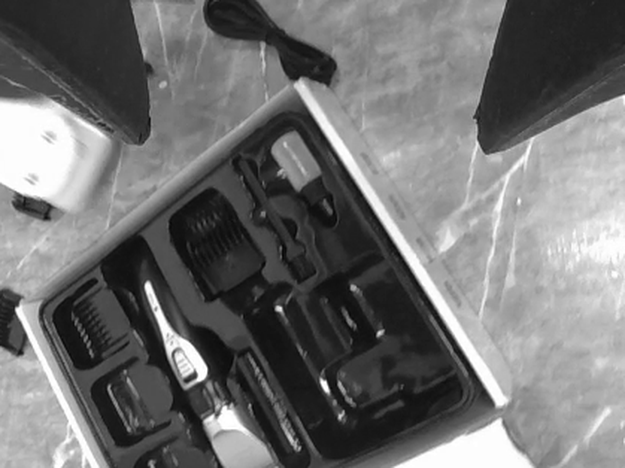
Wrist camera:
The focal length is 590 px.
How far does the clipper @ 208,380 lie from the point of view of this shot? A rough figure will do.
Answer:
around 38cm
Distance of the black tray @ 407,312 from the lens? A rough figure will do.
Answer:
around 35cm
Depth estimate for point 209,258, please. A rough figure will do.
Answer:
around 37cm
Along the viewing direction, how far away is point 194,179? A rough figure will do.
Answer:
around 36cm
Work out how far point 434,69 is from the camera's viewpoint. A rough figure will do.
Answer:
around 36cm
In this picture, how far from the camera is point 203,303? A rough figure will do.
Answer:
around 37cm
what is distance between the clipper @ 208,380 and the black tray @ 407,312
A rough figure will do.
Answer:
around 14cm
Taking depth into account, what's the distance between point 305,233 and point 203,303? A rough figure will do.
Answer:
around 8cm
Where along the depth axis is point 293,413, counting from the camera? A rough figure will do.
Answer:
around 36cm
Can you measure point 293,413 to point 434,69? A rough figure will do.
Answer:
around 23cm
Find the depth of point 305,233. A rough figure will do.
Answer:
around 34cm
